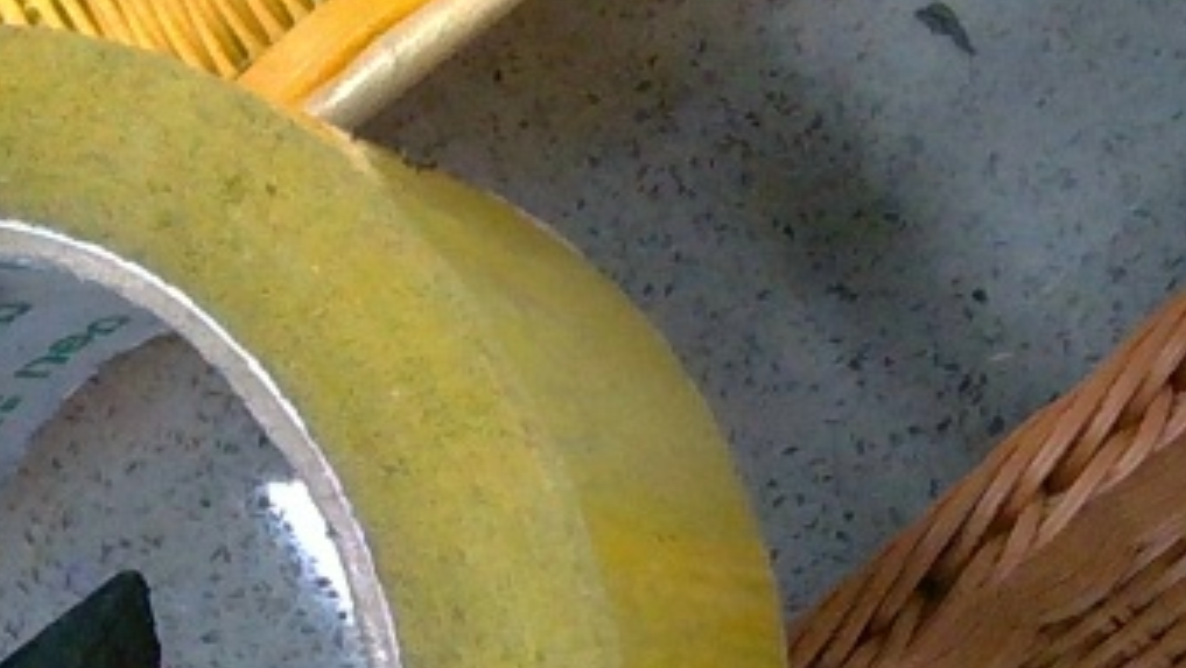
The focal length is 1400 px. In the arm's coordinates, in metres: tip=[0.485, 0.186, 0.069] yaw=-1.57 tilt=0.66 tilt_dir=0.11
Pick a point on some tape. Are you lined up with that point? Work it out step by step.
Tape: at (509, 459)
Spot straight below the gripper: (702, 612)
Error right in the image ≈ -0.012 m
Error up in the image ≈ 0.010 m
Image right, in the arm's axes = (cos(yaw), sin(yaw)) = (cos(-1.57), sin(-1.57)) = (0.001, -1.000)
Image up, in the arm's axes = (-sin(yaw), cos(yaw)) = (1.000, 0.001)
Move = error right × image right + error up × image up = -0.012 × (0.001, -1.000) + 0.010 × (1.000, 0.001) = (0.010, 0.012) m
Target = tip + move = (0.485, 0.186) + (0.010, 0.012) = (0.495, 0.198) m
Length of the move = √(0.010² + 0.012²) = 0.016 m
Lined up (within 0.02 m)? 0.016 < 0.02, so yes
